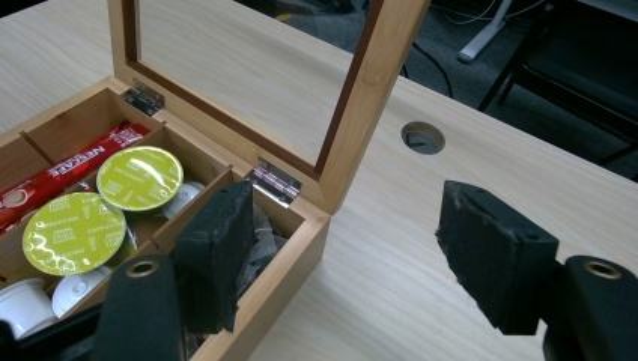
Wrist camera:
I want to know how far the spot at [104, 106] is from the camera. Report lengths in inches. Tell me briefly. Roughly 10.9 in.
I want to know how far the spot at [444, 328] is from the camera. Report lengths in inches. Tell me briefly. Roughly 9.9 in.
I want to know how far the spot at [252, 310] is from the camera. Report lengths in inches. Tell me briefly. Roughly 7.1 in.
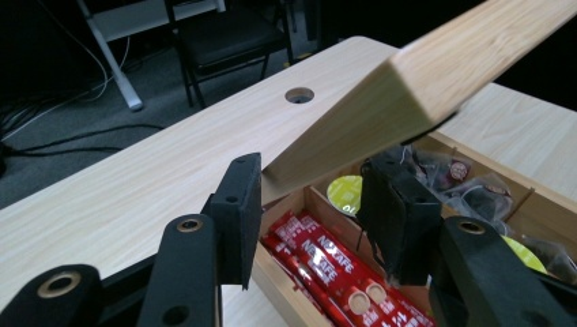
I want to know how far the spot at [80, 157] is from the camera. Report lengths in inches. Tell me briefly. Roughly 53.6 in.
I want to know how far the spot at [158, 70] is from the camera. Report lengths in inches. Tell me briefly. Roughly 74.6 in.
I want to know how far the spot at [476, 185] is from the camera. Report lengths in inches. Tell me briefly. Roughly 10.4 in.
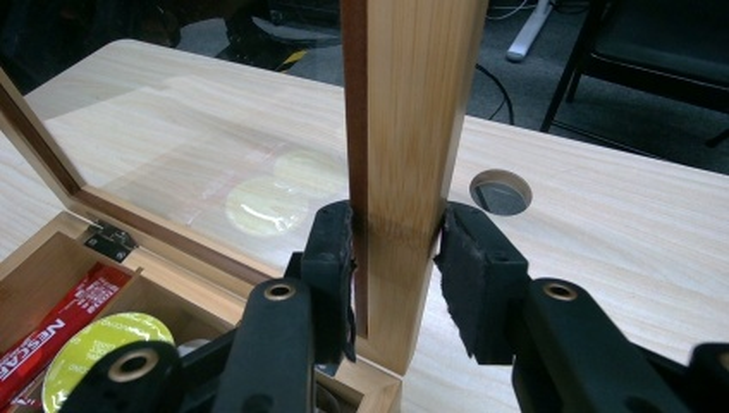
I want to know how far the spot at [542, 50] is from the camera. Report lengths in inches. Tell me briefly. Roughly 59.7 in.
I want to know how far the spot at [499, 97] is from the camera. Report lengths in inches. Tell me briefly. Roughly 53.5 in.
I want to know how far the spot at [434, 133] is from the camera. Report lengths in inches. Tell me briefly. Roughly 2.8 in.
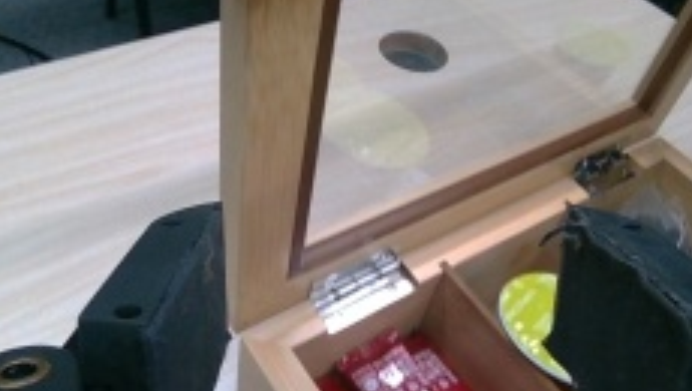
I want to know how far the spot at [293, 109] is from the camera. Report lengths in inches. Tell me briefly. Roughly 6.4 in.
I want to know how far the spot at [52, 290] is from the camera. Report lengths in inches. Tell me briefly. Roughly 11.6 in.
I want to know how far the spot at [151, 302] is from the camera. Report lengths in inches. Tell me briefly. Roughly 3.0 in.
